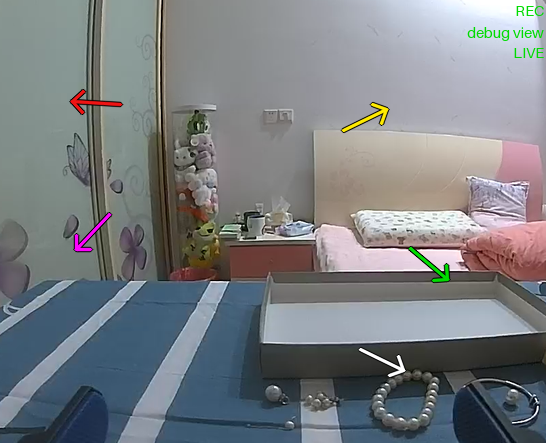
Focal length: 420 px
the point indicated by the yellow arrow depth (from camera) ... 236.8 centimeters
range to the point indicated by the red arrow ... 140.2 centimeters
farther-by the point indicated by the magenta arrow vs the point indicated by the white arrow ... 110.7 centimeters
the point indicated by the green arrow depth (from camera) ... 53.2 centimeters
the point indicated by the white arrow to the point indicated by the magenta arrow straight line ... 139.9 centimeters
